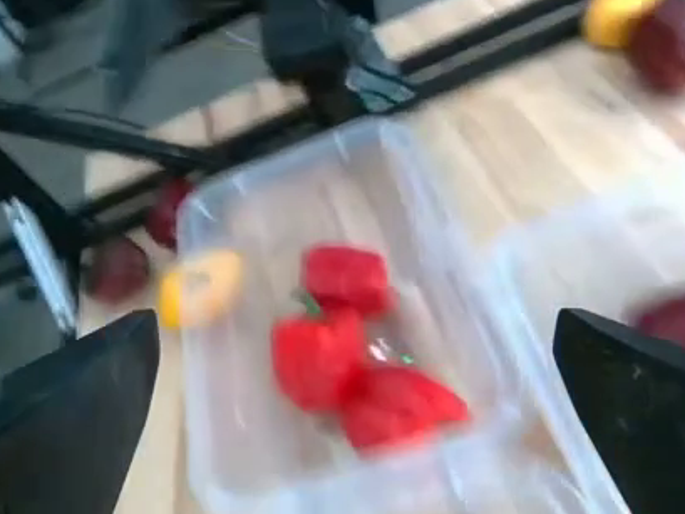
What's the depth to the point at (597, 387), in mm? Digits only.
96
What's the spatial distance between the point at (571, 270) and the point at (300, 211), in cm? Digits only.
28.0
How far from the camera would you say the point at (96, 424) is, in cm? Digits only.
8.0
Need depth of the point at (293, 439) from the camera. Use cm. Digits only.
45.3
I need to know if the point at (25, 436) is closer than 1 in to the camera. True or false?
False.
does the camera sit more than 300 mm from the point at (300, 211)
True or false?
True.
